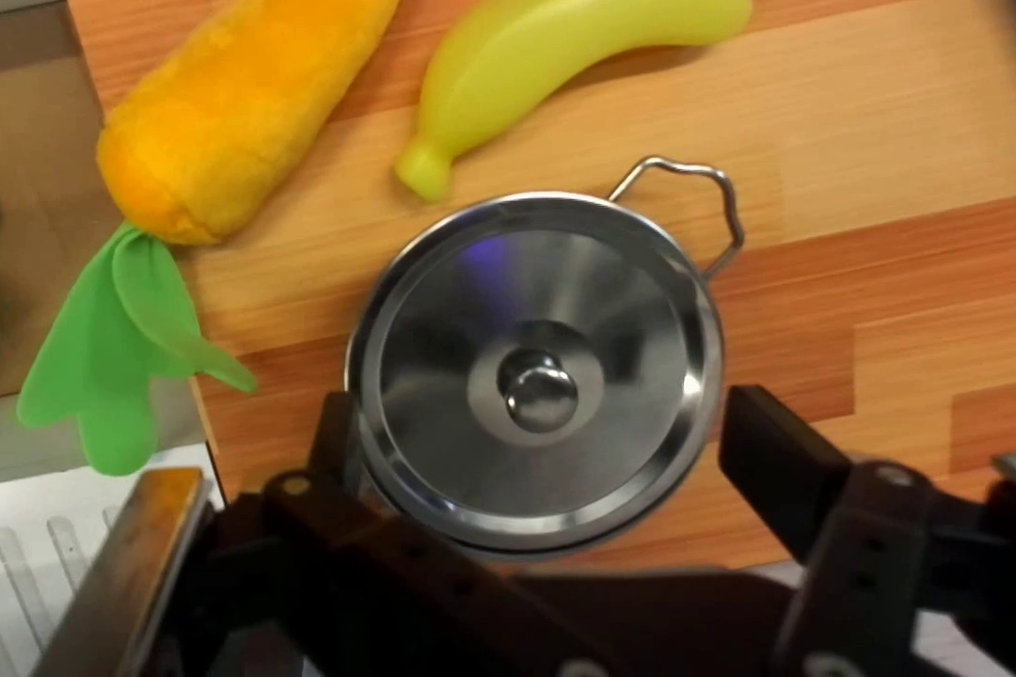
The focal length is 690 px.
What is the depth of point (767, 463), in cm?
13.4
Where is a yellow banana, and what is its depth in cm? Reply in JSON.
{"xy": [522, 43], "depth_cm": 16.8}
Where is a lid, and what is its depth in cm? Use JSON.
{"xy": [534, 369], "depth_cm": 18.0}
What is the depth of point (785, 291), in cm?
21.1
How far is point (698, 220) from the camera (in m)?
0.20
